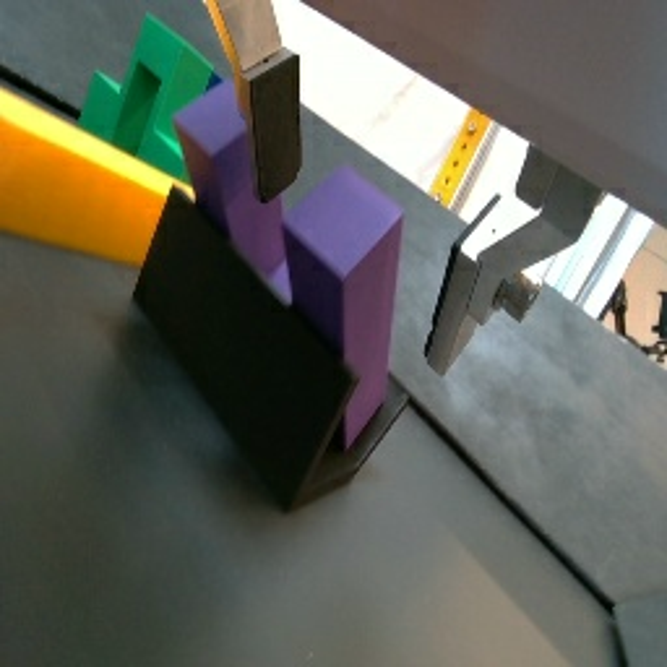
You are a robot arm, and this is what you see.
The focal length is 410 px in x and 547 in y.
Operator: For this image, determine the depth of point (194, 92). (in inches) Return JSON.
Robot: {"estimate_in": 13.0}
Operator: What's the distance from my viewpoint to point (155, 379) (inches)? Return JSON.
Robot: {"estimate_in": 6.6}
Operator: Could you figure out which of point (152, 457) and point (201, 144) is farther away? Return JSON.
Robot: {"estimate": "point (201, 144)"}
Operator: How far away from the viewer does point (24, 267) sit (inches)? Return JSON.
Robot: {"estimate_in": 6.7}
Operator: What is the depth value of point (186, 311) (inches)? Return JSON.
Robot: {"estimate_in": 7.4}
